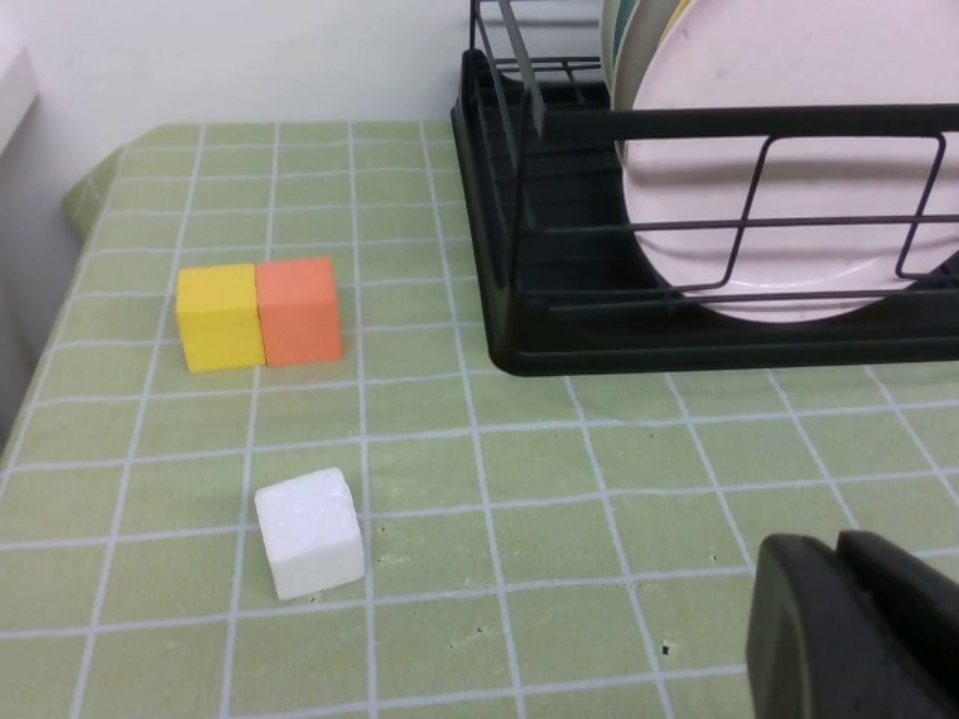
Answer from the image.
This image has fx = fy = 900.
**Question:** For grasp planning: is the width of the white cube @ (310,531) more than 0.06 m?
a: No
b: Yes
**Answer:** a: No

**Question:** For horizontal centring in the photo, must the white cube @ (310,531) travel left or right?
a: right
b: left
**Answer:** a: right

